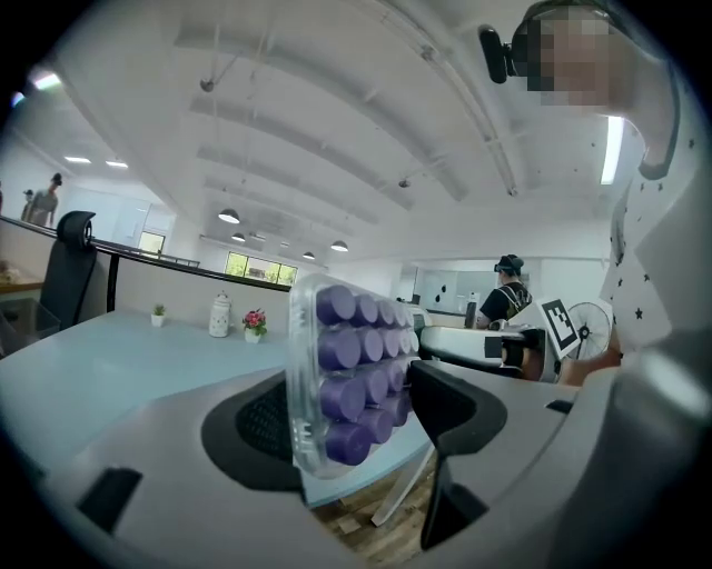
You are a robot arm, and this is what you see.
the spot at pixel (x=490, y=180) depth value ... 2.4 m
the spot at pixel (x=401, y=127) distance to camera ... 2.0 m
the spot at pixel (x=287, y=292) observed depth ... 0.9 m
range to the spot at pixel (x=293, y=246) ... 6.3 m
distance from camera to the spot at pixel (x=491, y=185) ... 2.5 m
